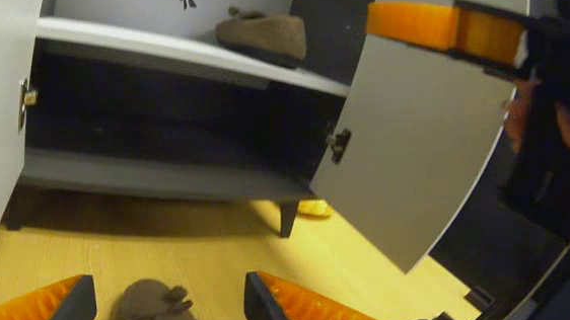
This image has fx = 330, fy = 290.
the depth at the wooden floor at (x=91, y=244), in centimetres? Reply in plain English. Somewhere near 37.6 cm.
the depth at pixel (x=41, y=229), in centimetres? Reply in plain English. Somewhere near 35.0 cm.
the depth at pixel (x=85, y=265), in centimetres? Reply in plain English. Somewhere near 33.9 cm.
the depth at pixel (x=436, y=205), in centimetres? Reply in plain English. Somewhere near 37.6 cm.
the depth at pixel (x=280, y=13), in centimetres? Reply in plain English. Somewhere near 66.1 cm.
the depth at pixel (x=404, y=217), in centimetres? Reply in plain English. Somewhere near 40.9 cm.
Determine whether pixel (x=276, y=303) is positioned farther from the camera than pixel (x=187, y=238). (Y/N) N
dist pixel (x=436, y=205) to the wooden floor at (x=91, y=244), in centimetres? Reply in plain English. That's roughly 45.7 cm.
